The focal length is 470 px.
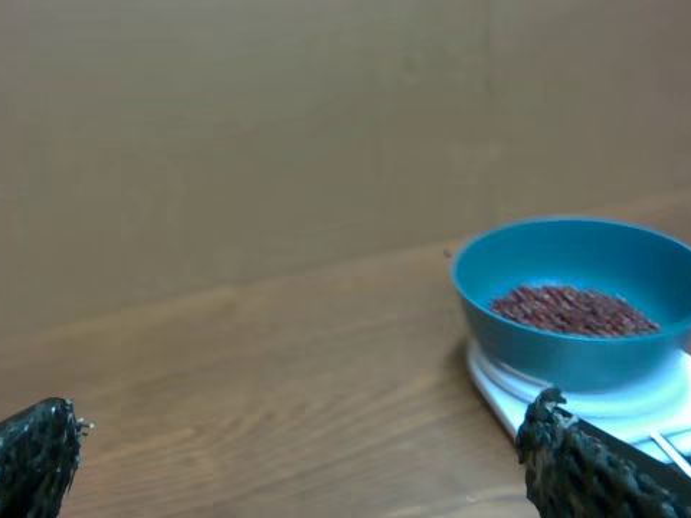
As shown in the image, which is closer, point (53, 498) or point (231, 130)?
point (53, 498)

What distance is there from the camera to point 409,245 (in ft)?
2.124

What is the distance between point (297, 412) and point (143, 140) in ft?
1.165

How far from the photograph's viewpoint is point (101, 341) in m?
0.536

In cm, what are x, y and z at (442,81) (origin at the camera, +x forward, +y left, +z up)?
(57.0, -11.5, 21.3)

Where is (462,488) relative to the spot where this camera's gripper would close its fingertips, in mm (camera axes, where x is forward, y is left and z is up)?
(224, -86, -120)

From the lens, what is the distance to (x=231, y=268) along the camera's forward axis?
2.018ft

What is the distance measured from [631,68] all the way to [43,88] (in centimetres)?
70.2

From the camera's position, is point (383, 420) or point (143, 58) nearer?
point (383, 420)

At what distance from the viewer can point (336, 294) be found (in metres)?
0.562

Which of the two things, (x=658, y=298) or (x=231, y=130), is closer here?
(x=658, y=298)

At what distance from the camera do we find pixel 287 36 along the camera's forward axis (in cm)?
51.2

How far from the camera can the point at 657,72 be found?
623 mm

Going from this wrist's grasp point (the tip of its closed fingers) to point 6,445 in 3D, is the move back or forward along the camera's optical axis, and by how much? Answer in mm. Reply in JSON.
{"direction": "back", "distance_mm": 24}

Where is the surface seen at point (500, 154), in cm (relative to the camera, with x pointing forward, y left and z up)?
(62.6, -20.0, 13.6)

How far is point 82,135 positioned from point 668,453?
1.971 ft

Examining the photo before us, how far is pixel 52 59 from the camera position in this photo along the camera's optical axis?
0.472 m

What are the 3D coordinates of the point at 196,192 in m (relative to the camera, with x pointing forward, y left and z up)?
(0.564, 0.184, 0.082)

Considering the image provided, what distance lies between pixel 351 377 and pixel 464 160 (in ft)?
1.106

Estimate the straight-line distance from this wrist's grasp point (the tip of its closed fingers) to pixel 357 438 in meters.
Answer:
0.292

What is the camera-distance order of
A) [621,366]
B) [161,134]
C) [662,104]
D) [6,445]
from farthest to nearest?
[662,104] > [161,134] > [621,366] > [6,445]

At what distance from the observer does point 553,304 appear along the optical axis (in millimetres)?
394

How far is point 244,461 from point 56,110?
1.395ft

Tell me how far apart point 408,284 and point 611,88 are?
0.368 m

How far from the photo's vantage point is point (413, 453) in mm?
349

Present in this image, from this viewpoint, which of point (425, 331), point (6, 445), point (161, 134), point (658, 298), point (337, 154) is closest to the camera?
point (6, 445)

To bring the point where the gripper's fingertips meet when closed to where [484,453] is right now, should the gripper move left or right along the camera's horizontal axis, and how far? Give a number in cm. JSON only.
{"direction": "right", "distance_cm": 10.7}
